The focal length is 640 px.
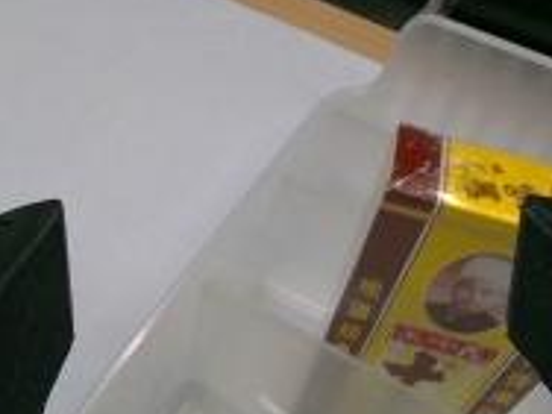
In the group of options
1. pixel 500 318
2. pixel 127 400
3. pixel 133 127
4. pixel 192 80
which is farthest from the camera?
pixel 192 80

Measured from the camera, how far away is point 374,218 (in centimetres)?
15.1

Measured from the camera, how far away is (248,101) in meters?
0.35

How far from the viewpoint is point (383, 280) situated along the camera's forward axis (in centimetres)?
16.6

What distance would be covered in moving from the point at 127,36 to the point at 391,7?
148.8 cm

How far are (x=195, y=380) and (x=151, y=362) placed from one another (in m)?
0.05

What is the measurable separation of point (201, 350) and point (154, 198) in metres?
0.10

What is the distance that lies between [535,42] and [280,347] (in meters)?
1.73

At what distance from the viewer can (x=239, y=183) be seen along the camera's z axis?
0.31 m

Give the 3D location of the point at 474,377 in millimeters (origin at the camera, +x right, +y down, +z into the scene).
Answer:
(56, 48, 187)

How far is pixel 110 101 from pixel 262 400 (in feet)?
0.61

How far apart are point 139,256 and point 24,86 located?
12.6 centimetres

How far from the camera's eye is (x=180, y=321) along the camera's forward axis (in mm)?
202

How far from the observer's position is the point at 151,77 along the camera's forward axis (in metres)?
0.35

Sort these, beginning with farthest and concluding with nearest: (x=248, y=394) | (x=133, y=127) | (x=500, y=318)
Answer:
(x=133, y=127), (x=248, y=394), (x=500, y=318)

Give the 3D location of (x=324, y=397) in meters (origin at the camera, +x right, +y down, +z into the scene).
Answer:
(0.015, 0.060, 0.202)

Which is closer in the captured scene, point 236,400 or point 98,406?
point 98,406

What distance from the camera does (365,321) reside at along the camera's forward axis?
0.589 ft

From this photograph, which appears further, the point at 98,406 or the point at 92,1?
the point at 92,1

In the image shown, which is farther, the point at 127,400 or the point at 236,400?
the point at 236,400

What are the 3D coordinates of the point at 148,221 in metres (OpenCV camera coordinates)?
(-0.058, 0.007, 0.287)

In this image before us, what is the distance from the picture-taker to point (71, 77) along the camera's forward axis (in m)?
0.34

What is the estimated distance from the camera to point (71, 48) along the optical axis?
0.36 metres
